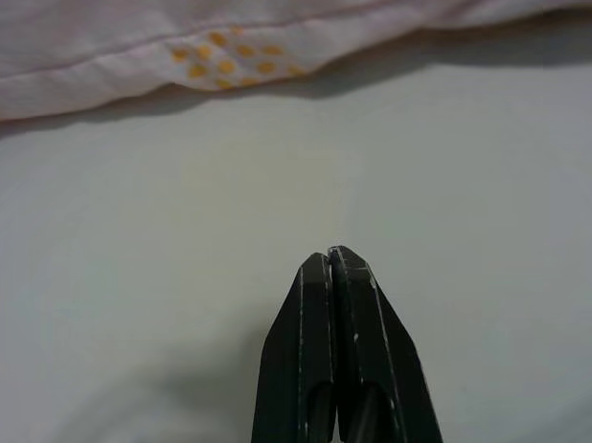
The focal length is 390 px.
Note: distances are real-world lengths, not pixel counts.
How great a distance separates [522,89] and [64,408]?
0.223 metres

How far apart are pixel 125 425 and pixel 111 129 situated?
5.53 inches

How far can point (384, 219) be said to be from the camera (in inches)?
5.93

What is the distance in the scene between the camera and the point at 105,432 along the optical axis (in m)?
0.146

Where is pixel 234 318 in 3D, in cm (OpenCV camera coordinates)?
(-2.4, 3.7, 15.0)

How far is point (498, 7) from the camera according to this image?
136mm

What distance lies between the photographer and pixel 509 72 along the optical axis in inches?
6.18

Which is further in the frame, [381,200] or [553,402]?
[381,200]

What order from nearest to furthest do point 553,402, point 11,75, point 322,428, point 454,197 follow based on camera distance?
point 322,428 → point 553,402 → point 454,197 → point 11,75

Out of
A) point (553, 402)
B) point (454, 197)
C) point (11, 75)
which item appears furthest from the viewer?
point (11, 75)

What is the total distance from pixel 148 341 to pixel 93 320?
0.030 meters

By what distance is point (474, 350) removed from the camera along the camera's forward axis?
0.124 metres

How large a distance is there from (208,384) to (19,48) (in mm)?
159

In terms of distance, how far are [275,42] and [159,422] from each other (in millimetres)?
151

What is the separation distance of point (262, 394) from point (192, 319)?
0.318ft

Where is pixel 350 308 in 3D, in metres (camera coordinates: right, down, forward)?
(0.010, 0.017, 0.074)

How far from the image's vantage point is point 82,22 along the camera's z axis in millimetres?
154

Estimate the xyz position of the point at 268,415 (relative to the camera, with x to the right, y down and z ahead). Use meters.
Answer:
(-0.004, 0.031, 0.061)

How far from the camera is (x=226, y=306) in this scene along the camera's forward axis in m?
0.152

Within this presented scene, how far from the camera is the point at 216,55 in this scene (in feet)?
0.537

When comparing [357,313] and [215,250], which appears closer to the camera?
[357,313]

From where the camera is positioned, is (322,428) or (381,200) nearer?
(322,428)

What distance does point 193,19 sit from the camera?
0.497ft
